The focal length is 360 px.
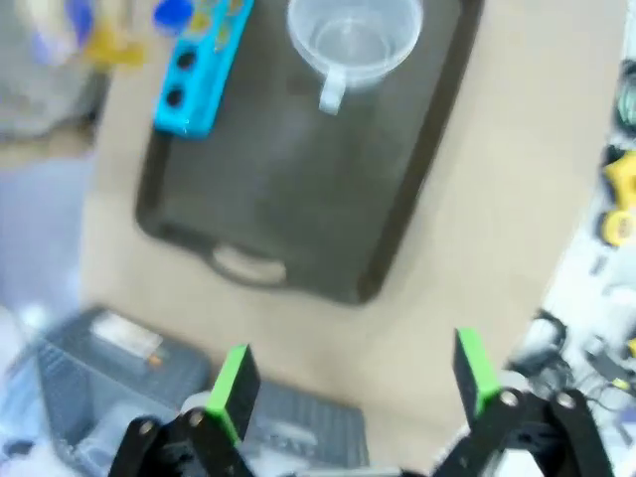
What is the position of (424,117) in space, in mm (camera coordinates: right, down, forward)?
(106, -130, 345)

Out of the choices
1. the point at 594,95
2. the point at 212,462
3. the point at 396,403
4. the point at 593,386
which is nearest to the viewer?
the point at 212,462

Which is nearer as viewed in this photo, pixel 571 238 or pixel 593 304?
pixel 571 238

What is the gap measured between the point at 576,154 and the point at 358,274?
0.303 metres

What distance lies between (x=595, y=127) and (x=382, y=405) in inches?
18.15

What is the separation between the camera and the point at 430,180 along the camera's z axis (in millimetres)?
368

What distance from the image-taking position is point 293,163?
14.52 inches

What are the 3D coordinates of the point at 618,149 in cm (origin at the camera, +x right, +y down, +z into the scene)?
(49.1, -15.7, 43.4)

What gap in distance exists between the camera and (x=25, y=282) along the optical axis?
155.8 centimetres

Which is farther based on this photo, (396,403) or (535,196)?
(396,403)

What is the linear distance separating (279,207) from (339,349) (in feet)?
0.626

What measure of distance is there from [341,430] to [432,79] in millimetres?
416

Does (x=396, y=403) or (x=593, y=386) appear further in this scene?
(x=593, y=386)

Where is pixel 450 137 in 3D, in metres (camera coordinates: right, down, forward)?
(0.137, -0.113, 0.353)

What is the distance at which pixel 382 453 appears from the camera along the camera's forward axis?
49.2 cm

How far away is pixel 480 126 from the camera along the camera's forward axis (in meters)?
0.347

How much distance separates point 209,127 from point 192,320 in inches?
9.53

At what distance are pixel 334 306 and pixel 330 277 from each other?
0.039 m

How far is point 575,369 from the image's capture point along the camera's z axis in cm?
58.0

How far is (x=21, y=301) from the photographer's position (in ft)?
5.260

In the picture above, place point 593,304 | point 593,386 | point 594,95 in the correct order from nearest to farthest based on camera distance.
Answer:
point 594,95
point 593,304
point 593,386

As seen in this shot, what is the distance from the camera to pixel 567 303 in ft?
1.785

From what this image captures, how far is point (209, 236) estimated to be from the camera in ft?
1.310
